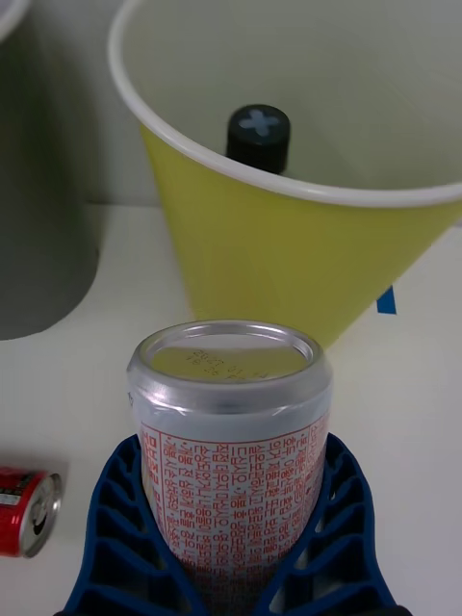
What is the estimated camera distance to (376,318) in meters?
0.375

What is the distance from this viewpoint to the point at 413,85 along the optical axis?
236mm

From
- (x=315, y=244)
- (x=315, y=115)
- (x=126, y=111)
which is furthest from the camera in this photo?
(x=126, y=111)

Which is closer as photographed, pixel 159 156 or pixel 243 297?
pixel 159 156

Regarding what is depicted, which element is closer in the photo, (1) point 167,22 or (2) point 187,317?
(1) point 167,22

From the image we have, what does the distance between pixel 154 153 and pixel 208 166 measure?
40 mm

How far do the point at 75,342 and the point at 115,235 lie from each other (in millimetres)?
131

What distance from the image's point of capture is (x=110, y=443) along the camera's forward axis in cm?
30.6

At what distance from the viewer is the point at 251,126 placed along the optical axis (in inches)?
6.80

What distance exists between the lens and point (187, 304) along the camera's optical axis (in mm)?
374

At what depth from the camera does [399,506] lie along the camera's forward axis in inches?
11.47

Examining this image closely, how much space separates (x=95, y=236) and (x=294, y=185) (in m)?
0.330

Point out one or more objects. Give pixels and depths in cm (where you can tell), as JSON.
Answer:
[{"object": "light green bin", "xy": [289, 261], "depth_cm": 17.6}, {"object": "upright speckled can", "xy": [232, 433]}]

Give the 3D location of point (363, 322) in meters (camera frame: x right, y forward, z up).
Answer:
(0.132, 0.372, -0.014)

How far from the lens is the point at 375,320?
374 mm

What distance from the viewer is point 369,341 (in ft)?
1.188

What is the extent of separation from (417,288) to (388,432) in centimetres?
16.1

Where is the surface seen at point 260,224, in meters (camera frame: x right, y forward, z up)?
(0.013, 0.157, 0.035)
